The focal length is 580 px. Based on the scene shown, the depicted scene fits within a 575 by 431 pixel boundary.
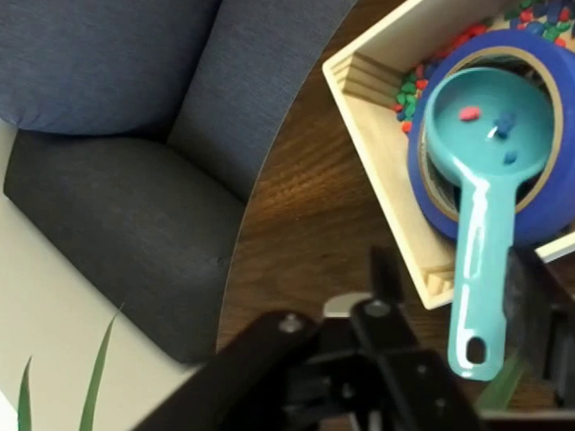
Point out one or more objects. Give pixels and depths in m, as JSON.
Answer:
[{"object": "handle", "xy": [484, 268], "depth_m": 0.222}]

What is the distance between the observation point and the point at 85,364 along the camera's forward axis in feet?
3.841

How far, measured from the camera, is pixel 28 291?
1.295 m

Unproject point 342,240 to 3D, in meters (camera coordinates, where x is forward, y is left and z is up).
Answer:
(0.354, -0.034, -0.015)

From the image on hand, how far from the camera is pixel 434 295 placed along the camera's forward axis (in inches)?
9.85

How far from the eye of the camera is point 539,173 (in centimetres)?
24.0

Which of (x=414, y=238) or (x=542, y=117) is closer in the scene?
(x=542, y=117)

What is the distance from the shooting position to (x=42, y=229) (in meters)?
1.441

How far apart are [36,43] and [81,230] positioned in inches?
15.10

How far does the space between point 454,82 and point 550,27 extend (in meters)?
0.057

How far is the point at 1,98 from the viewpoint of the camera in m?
1.238

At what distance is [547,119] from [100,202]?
3.692 ft

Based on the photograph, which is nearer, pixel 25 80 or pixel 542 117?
pixel 542 117

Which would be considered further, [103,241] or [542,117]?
[103,241]

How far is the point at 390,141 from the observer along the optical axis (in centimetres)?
29.9

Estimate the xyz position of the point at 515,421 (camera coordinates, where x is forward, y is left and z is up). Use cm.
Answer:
(9.1, -3.7, -3.4)

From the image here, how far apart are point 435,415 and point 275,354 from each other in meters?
0.035

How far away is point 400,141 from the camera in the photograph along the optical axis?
0.310 m
